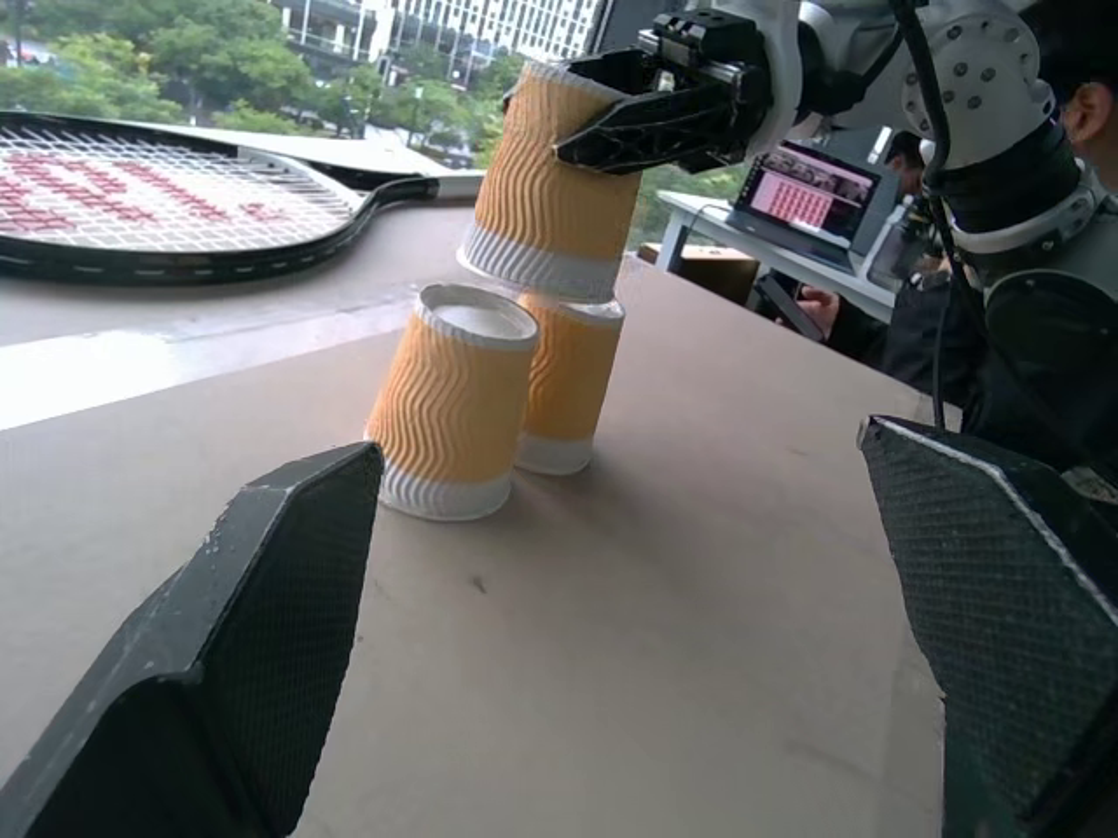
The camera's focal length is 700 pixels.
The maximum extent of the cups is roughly ten centimetres.
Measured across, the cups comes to six centimetres.
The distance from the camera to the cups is twenty-seven centimetres.
